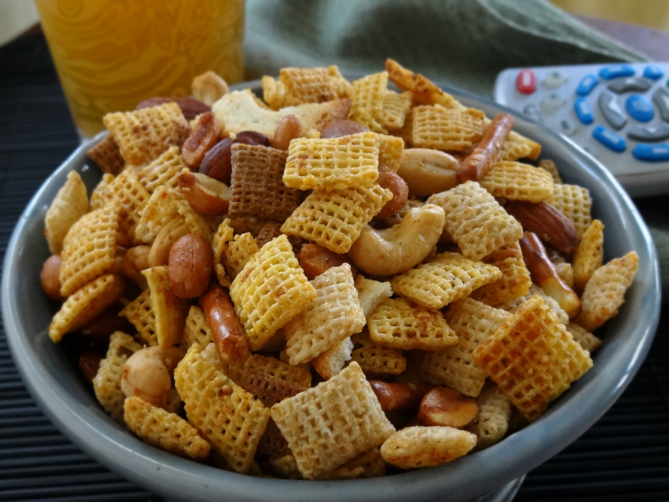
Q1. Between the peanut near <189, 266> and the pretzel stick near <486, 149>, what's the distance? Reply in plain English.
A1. The actual distance between the peanut near <189, 266> and the pretzel stick near <486, 149> is close to 0.077 meters.

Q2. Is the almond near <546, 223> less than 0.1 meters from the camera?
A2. no

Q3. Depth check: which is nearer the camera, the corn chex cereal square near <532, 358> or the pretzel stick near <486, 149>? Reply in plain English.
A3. Of the corn chex cereal square near <532, 358> and the pretzel stick near <486, 149>, the camera is closer to the corn chex cereal square.

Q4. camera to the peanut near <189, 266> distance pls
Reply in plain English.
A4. The range from the camera to the peanut near <189, 266> is 0.191 meters.

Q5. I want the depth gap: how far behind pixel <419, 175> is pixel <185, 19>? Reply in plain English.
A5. Subtracting the depth of pixel <419, 175> from that of pixel <185, 19> gives 0.072 meters.

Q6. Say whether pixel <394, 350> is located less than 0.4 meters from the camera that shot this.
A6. yes

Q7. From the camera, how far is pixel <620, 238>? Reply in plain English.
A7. From the look of it, pixel <620, 238> is 0.217 meters from the camera.

